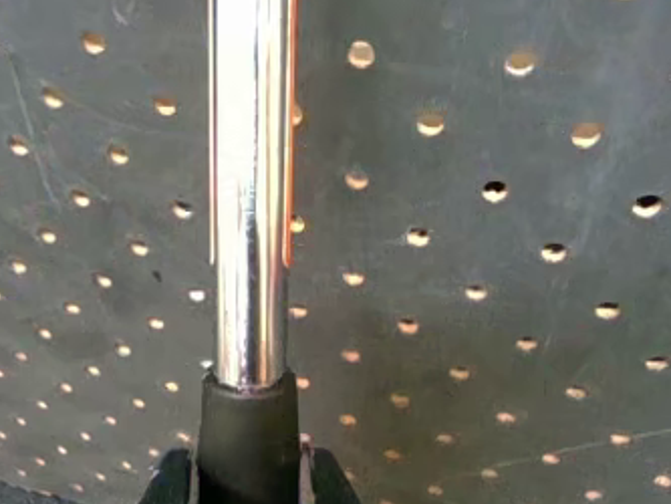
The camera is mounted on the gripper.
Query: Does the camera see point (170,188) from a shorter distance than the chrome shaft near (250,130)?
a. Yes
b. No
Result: b.
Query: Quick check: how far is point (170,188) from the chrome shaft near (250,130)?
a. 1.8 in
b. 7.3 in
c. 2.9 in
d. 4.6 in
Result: c.
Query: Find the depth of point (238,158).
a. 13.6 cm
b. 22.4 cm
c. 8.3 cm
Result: c.
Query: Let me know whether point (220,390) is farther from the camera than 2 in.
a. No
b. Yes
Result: b.
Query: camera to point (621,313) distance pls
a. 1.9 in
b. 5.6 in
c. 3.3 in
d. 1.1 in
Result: b.
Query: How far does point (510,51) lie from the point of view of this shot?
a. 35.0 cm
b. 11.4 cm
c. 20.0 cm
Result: b.
